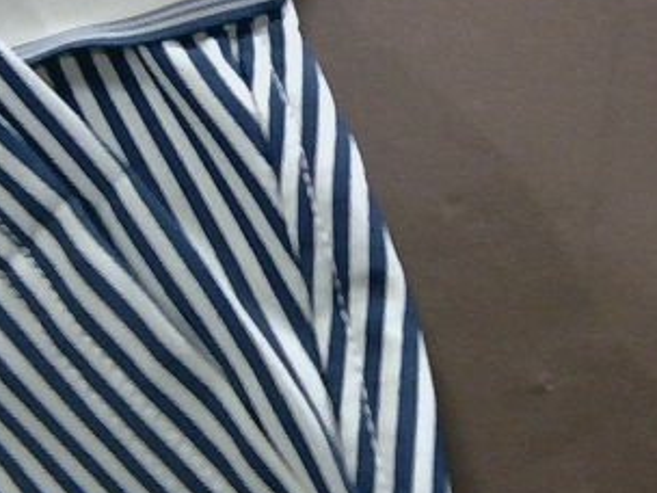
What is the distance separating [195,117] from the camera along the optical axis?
186 millimetres

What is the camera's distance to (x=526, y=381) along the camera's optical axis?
179mm

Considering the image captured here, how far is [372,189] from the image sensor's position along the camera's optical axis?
0.611 feet

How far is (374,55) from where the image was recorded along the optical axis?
18.8 centimetres

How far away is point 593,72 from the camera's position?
18.2 centimetres

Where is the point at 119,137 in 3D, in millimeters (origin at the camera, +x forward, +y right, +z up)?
(190, -40, 21)

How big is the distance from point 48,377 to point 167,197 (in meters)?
0.039

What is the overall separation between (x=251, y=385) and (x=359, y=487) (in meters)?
0.025

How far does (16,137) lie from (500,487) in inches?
4.27

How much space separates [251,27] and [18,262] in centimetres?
6.2

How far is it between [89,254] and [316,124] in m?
0.048

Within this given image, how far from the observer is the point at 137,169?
18.9cm

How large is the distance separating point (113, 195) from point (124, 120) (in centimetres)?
1.5

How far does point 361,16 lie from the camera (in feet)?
0.621

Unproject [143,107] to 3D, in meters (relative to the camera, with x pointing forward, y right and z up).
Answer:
(0.189, -0.035, 0.027)

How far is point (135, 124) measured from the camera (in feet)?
0.621

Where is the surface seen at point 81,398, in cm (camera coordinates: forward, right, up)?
(18.2, -4.4, -2.7)

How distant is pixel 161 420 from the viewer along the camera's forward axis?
0.594ft
